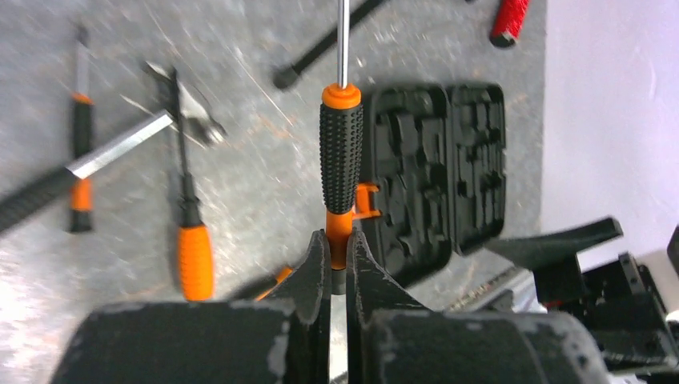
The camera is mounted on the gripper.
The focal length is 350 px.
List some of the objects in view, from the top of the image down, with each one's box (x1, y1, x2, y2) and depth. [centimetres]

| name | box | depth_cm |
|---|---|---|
| black metal rod | [273, 0, 389, 90] | 31.9 |
| black plastic case | [356, 84, 506, 286] | 47.9 |

